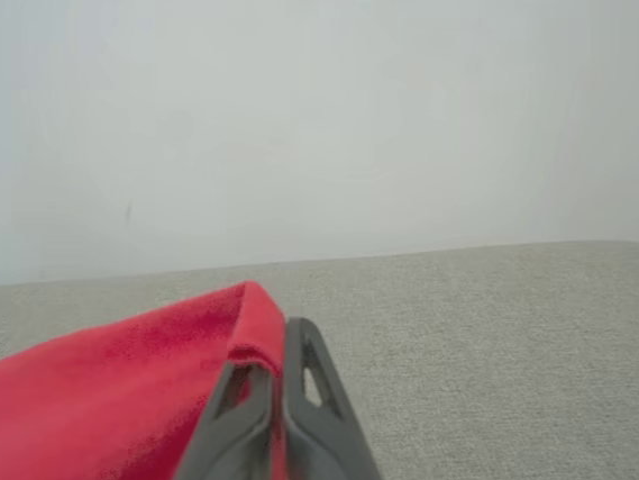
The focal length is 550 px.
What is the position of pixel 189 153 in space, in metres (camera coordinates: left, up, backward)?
(0.133, 0.087, -0.580)

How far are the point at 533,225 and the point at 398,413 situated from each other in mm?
416

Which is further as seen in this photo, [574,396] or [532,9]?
[532,9]

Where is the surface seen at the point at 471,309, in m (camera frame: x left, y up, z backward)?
(-0.096, -0.044, -0.348)

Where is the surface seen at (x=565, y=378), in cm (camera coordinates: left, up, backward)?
(-12.7, -7.1, -27.8)

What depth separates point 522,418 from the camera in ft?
0.824

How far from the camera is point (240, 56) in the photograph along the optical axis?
55.1cm

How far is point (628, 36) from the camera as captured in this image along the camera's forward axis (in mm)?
550

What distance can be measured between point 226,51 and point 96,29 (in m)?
0.123

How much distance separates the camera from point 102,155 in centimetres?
57.9

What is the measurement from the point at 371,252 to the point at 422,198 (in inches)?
3.14

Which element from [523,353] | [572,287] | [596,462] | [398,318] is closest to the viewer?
[596,462]

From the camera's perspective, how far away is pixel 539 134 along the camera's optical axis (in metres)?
0.580

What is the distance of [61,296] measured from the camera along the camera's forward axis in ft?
1.346

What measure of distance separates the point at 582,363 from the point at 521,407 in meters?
0.056

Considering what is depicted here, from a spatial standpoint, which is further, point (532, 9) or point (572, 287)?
point (532, 9)

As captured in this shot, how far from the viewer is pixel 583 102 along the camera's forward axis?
0.570 metres

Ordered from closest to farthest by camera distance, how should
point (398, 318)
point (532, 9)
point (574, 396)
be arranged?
1. point (574, 396)
2. point (398, 318)
3. point (532, 9)

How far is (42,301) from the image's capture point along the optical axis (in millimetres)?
399

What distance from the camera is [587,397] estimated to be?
0.866 ft

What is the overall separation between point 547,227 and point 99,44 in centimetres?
49.3

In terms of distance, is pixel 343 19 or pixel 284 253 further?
pixel 284 253

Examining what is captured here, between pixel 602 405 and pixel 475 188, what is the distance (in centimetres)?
36.4
